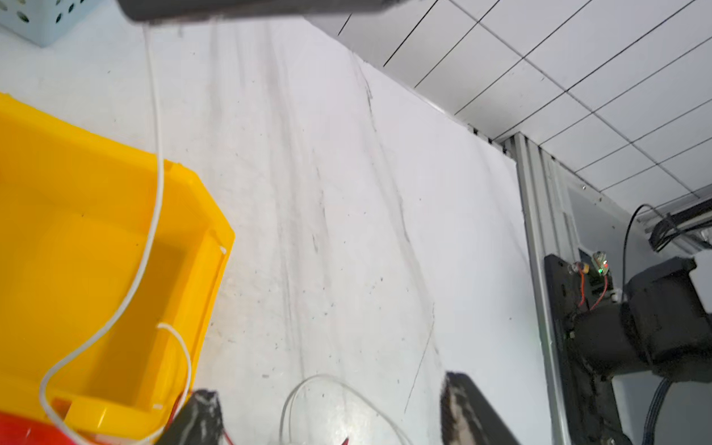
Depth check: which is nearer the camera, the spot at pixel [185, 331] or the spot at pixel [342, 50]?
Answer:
Looking at the spot at pixel [185, 331] and the spot at pixel [342, 50], the camera sits closer to the spot at pixel [185, 331].
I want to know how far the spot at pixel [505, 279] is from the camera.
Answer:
Seen from the camera, the spot at pixel [505, 279] lies at a depth of 455 mm.
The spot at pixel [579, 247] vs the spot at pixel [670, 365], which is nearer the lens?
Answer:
Of the spot at pixel [579, 247] and the spot at pixel [670, 365], the camera is closer to the spot at pixel [670, 365].
